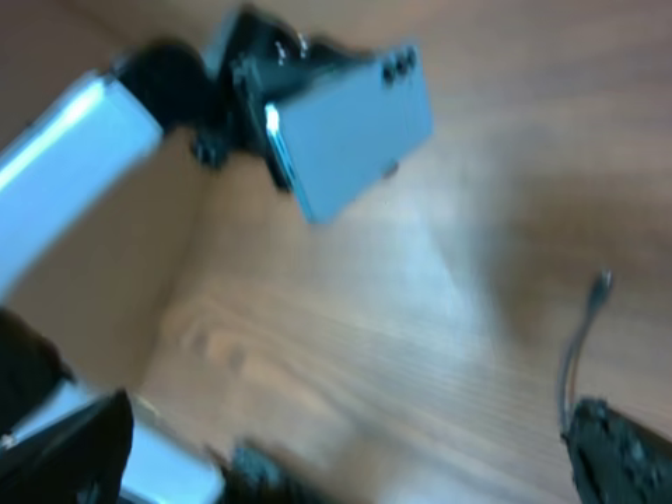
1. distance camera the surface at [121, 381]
94.8 cm
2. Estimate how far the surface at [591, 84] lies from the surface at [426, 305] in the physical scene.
30.2 cm
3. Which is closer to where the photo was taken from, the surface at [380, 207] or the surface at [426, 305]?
the surface at [426, 305]
